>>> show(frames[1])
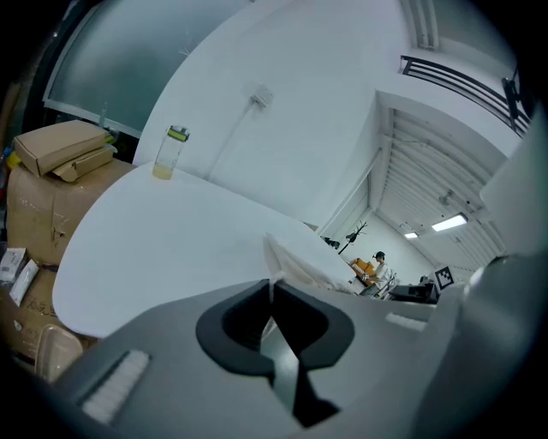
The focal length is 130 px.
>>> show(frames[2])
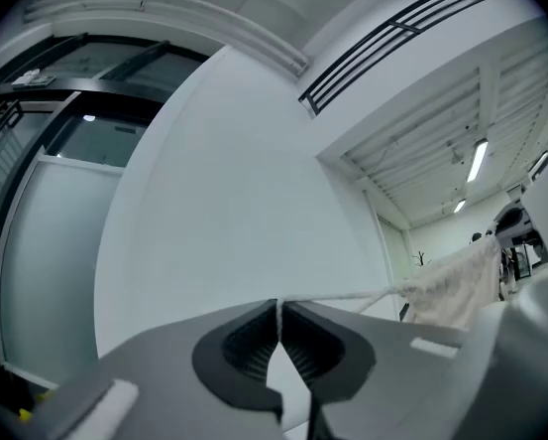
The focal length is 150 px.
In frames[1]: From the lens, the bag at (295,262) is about 0.41 meters away.
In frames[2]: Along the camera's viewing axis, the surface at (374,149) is 1.49 meters out.
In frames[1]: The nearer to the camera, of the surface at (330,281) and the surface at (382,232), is the surface at (330,281).
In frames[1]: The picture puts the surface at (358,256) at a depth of 4.59 meters.
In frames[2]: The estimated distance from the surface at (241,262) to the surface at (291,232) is 0.31 meters.
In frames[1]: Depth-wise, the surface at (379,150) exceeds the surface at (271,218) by 0.94 meters.
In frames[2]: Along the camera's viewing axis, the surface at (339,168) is 1.49 meters out.
